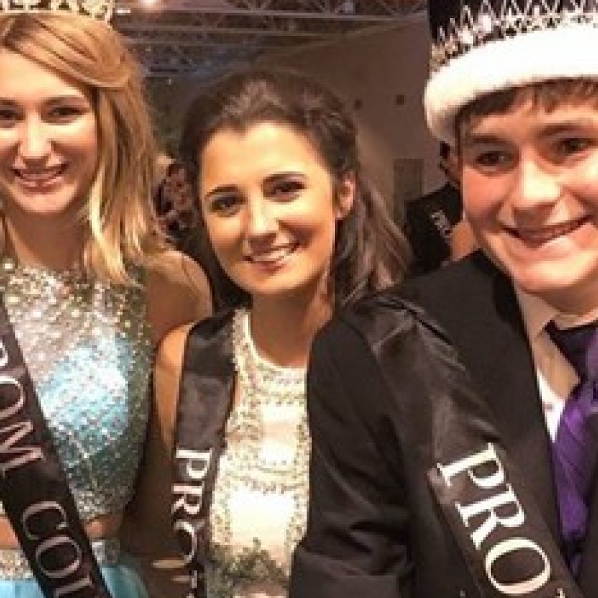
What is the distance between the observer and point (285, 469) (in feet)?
5.68

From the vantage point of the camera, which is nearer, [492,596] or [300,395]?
[492,596]

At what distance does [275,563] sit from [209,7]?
709cm

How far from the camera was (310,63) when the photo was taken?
937 cm

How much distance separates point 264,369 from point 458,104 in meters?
0.65

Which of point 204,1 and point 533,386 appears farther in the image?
point 204,1

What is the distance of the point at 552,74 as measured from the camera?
1153 mm

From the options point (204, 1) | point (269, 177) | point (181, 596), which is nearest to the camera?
point (269, 177)

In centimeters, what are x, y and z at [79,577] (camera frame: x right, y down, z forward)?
(-33, 41, 189)

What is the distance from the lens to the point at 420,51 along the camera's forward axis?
26.7 ft

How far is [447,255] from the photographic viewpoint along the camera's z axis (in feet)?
9.87

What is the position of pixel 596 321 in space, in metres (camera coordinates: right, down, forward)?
(0.29, 0.02, 1.24)

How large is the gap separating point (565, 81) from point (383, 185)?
0.88 m

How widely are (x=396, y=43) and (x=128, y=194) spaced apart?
684 cm

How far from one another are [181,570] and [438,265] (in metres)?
1.12

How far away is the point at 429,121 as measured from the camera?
133cm

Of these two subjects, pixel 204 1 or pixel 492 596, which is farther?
pixel 204 1

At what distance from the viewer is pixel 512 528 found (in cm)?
125

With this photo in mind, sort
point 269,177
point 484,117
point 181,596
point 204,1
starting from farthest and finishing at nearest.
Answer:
point 204,1, point 181,596, point 269,177, point 484,117

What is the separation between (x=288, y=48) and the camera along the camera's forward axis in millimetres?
9952

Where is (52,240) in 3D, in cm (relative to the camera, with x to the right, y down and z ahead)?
(-38, -9, 194)

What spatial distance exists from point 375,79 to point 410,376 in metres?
7.49

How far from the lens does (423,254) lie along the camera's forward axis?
2982mm
